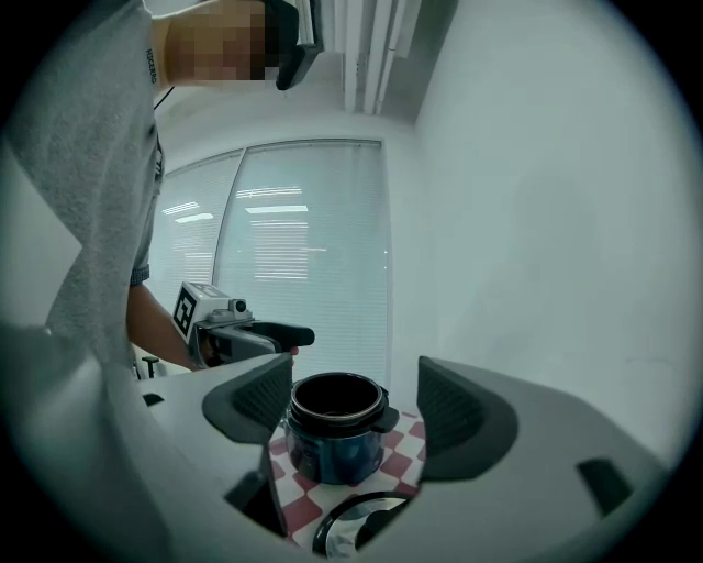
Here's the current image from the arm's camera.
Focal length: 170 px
how far away is the spot at pixel x=477, y=269 from the camera in this shot
Answer in a sentence. That's 0.562 meters.
Need depth of the spot at pixel x=287, y=291 from the camera. Answer in a sentence. The depth is 0.873 meters.
Next, the distance between the spot at pixel x=231, y=209 and the spot at pixel x=358, y=201. Tell me briefly. Roughly 0.856 meters in a straight line.
does the spot at pixel x=231, y=209 exceed 2 meters in distance from the camera
Yes or no? No
Okay, the spot at pixel x=404, y=379 versus the spot at pixel x=247, y=156: which one's closer to the camera? Answer in a sentence. The spot at pixel x=404, y=379 is closer to the camera.
From the camera, how far is the spot at pixel x=290, y=143? Tell me briefly. Approximately 1.005 meters.
So how far away from us is the spot at pixel x=358, y=201 in this picture? Tell me briefly. Looks like 0.951 meters.
